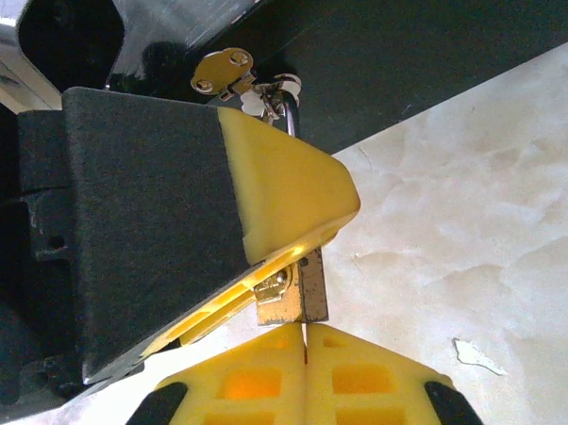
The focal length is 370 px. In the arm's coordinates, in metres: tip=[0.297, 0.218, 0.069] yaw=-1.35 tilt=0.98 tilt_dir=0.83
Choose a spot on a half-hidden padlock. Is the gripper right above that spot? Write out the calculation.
Half-hidden padlock: at (294, 298)
Where the gripper would land: (304, 342)
Error right in the picture ≈ 0.002 m
Error up in the picture ≈ 0.011 m
Picture right, in the arm's axes = (cos(yaw), sin(yaw)) = (cos(-1.35), sin(-1.35)) = (0.219, -0.976)
Picture up, in the arm's axes = (-sin(yaw), cos(yaw)) = (0.976, 0.219)
Move = error right × picture right + error up × picture up = 0.002 × (0.219, -0.976) + 0.011 × (0.976, 0.219) = (0.011, 0.000) m
New position = tip + move = (0.297, 0.218) + (0.011, 0.000) = (0.308, 0.218) m
Length of the move = √(0.011² + 0.000²) = 0.011 m
Lined up (within 0.02 m)? 0.011 < 0.02, so yes
